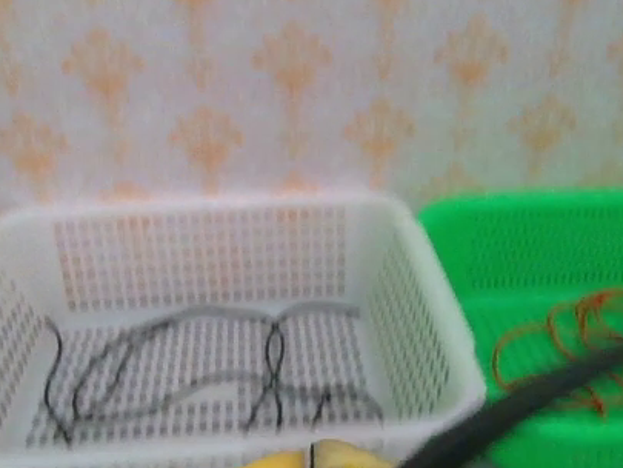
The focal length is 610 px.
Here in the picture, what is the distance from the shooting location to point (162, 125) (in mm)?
489

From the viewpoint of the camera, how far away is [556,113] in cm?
51.4

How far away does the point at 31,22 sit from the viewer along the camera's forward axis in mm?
439

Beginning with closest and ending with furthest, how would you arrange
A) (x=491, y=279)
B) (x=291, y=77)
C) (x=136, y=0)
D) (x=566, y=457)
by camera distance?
(x=566, y=457), (x=136, y=0), (x=291, y=77), (x=491, y=279)

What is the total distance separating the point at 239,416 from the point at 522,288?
291mm

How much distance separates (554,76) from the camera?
1.629 ft

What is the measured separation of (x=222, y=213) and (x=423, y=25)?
0.727ft

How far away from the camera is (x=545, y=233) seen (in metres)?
0.55

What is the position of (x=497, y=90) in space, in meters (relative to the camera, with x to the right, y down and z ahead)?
(0.153, -0.118, 0.499)

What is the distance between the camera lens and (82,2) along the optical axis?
43.5 centimetres

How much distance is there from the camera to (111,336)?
52.0cm

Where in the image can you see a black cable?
(520,407)

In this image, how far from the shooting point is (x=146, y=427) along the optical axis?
0.44 meters

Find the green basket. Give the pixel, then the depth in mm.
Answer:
(597,453), 356 mm

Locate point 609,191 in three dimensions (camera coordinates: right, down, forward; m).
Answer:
(0.269, -0.038, 0.543)

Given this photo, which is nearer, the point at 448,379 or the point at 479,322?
the point at 448,379

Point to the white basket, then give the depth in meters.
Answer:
(428, 328), 0.407 meters

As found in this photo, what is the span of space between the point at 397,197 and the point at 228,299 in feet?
0.58

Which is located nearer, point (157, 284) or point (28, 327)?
point (28, 327)

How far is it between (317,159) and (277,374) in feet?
0.60
